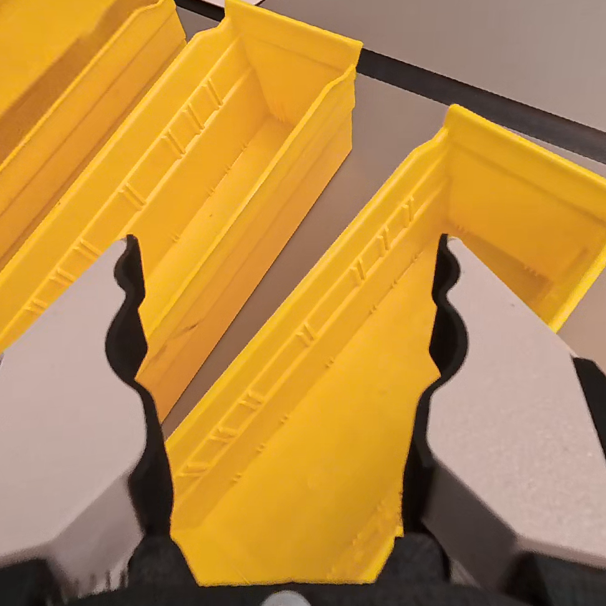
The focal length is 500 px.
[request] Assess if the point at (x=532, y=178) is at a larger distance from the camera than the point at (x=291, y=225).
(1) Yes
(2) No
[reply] 2
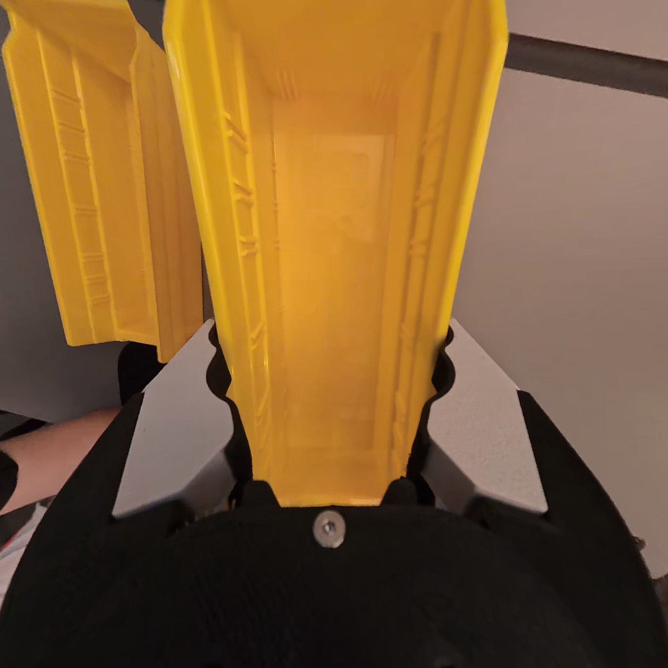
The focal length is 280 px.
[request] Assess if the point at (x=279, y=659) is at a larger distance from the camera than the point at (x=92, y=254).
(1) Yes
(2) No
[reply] 2
